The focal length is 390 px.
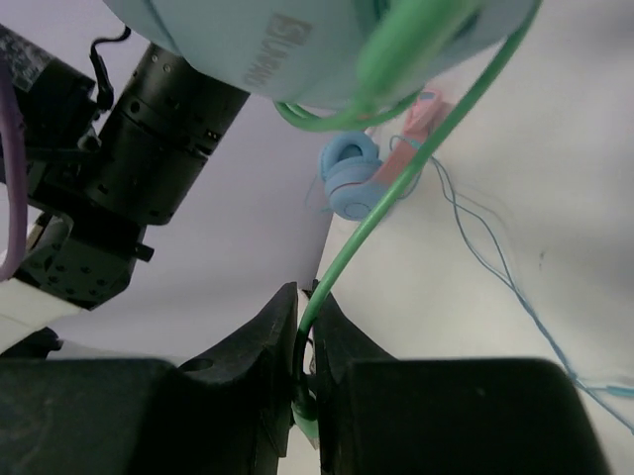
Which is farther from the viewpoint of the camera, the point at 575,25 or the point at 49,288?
the point at 575,25

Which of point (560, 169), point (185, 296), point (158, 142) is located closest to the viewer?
point (158, 142)

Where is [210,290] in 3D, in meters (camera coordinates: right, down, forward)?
(-0.203, 0.094, 0.734)

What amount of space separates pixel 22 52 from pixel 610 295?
326mm

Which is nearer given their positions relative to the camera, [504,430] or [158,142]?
[504,430]

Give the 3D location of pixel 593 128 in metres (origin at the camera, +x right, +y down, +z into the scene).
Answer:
(0.177, -0.072, 0.249)

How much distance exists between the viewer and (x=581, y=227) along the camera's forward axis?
244 mm

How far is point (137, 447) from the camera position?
0.098ft

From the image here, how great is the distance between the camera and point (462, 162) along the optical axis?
372mm

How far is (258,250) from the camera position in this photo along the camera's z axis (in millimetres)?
736

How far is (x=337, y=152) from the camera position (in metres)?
0.53

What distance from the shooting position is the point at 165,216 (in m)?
0.23

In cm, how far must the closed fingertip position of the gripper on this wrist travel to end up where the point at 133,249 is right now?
14.0

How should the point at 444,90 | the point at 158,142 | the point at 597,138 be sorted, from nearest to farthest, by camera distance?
1. the point at 158,142
2. the point at 597,138
3. the point at 444,90

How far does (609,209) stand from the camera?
0.754ft

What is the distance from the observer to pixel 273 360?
79 millimetres

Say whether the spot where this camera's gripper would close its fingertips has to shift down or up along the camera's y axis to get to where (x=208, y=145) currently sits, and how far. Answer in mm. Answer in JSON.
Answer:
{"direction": "up", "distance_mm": 72}

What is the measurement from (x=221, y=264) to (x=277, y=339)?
0.66 meters

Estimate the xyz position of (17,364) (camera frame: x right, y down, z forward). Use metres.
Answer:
(-0.027, 0.011, 0.034)

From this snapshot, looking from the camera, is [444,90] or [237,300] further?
[237,300]

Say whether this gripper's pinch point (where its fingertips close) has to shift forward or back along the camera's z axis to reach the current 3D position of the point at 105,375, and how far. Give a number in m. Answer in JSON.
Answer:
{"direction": "back", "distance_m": 0.116}

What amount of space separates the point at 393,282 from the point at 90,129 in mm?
337

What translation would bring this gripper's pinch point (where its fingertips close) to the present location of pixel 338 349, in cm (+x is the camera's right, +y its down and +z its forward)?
(0.9, 0.4, -6.6)

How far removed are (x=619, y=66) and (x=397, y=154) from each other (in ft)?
0.69

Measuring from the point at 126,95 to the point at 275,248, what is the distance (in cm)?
55.1

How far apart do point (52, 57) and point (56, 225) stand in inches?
3.81

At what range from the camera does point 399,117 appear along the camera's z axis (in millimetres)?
507
